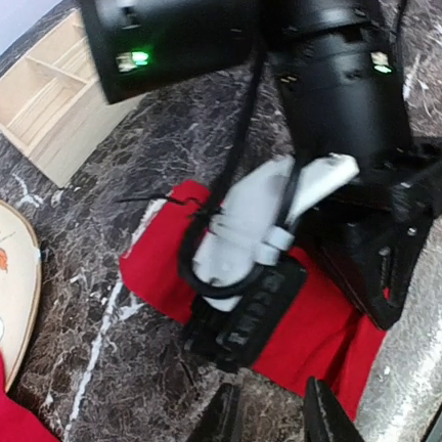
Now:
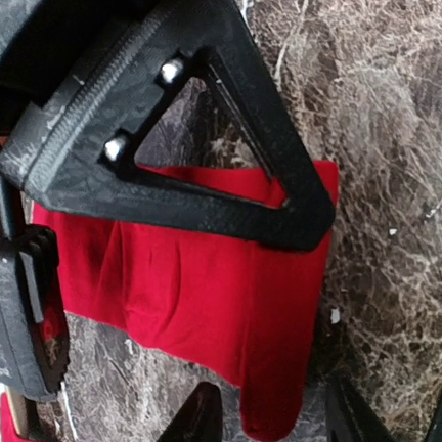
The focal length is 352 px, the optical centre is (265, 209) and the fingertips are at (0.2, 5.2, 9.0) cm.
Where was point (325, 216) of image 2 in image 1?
[396, 318]
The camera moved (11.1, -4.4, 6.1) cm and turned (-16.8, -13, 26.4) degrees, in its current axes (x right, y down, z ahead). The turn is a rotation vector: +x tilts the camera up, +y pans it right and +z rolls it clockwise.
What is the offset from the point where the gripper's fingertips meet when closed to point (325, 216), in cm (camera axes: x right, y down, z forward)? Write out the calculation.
Same point in image 1: (396, 318)
Lens distortion: too large to triangulate
Estimated depth ≈ 10.3 cm
Right of the camera = (x − centre x) × depth ÷ focal length = (325 − 265) × 10.3 ÷ 352 = 1.8 cm
Down from the camera = (y − centre y) × depth ÷ focal length = (216 − 209) × 10.3 ÷ 352 = 0.2 cm
Offset = (right, down, depth) − fingertips = (1.8, 0.2, 10.3) − (0.2, 5.2, 9.0) = (1.6, -5.0, 1.3) cm
If I closed now, would that point be between the fingertips? no
